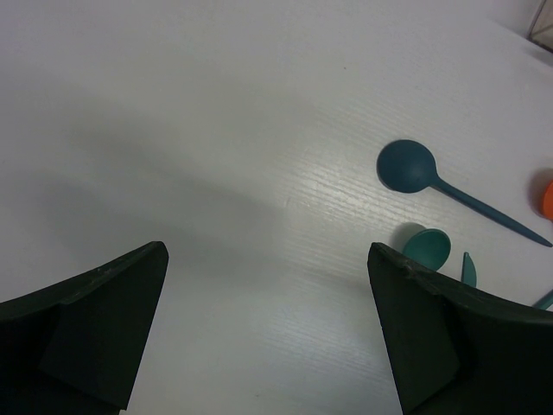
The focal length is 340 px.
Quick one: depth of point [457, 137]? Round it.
27 centimetres.
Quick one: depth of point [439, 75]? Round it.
26 centimetres.
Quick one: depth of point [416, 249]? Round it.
27 centimetres.
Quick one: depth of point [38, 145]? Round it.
24 centimetres.
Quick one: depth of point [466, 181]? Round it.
28 centimetres.
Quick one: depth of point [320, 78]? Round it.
26 centimetres.
